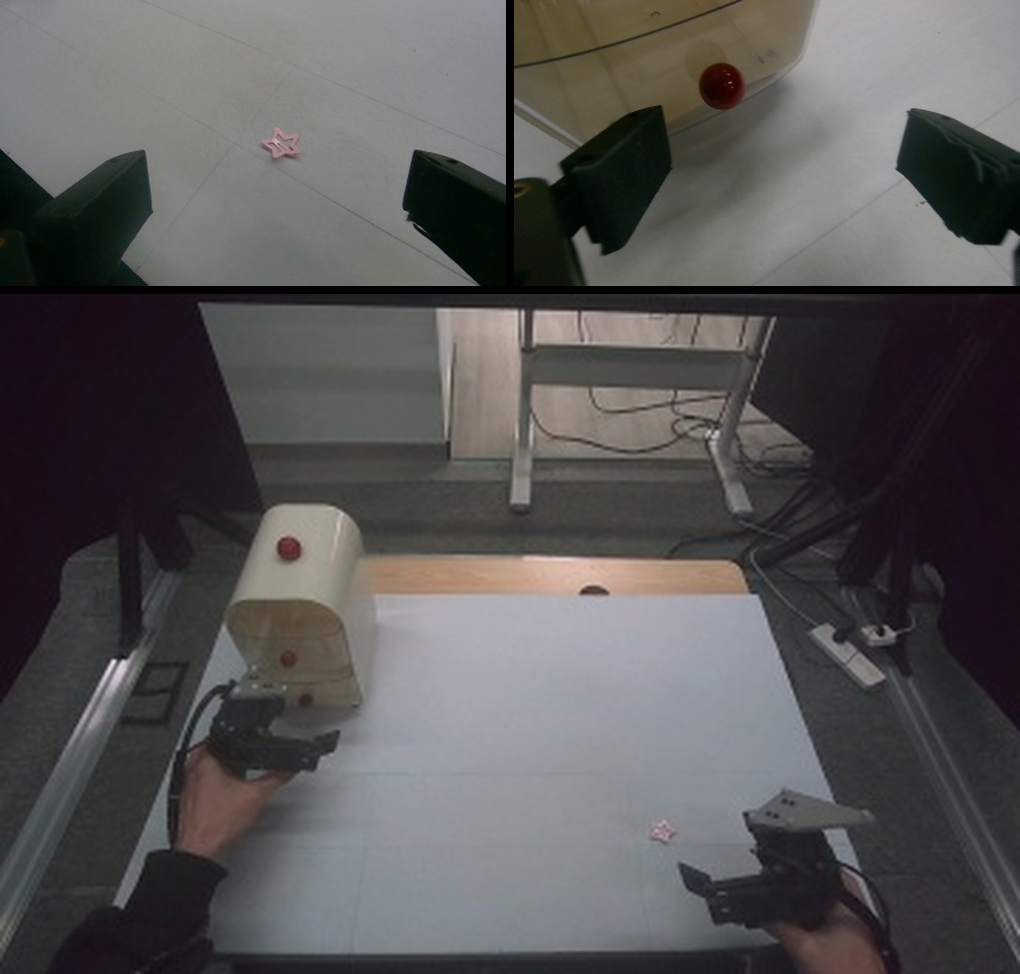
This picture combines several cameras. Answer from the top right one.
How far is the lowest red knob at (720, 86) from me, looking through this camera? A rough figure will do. 9 cm
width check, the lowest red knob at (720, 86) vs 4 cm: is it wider no
